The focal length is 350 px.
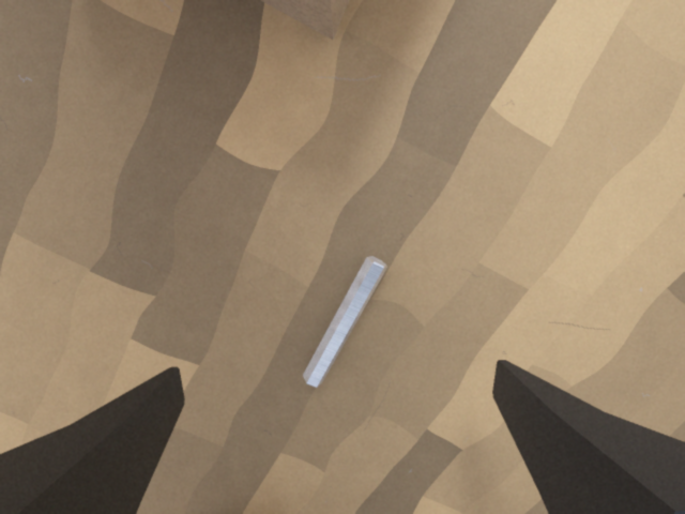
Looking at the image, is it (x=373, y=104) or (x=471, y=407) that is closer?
(x=373, y=104)

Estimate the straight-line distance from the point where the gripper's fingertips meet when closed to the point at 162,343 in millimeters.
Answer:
90

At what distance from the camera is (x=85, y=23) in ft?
0.39

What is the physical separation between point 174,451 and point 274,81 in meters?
0.17

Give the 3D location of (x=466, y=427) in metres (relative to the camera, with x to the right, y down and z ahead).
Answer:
(0.060, 0.083, 0.172)

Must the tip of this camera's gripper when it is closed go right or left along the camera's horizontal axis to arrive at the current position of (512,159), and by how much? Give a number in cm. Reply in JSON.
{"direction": "right", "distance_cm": 6.5}

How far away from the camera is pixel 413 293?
0.15m

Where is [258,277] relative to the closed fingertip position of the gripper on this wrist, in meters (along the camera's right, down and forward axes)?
(-0.034, -0.030, 0.036)

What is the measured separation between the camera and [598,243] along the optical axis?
14.4 centimetres

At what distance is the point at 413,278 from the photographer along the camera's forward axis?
148 millimetres

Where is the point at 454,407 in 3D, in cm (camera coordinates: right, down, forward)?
(5.3, 7.2, 16.8)

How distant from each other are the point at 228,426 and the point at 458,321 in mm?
119

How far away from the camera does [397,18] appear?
4.65 inches

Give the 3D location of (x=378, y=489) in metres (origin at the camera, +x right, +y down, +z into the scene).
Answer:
(0.019, 0.121, 0.184)

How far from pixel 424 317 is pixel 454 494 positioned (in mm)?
106

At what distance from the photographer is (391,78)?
12.4 cm

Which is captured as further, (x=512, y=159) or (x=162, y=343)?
(x=162, y=343)

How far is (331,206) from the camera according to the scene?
138 mm

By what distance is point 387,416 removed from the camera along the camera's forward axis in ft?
0.56

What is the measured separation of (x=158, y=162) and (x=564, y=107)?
149 mm

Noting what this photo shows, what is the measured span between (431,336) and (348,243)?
5.7cm

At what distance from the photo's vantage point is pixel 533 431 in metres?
0.09

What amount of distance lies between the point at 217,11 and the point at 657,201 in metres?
0.18

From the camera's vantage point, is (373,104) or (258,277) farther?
(258,277)

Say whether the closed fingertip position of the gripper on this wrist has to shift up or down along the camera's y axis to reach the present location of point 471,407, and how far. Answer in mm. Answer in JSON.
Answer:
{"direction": "down", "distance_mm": 33}
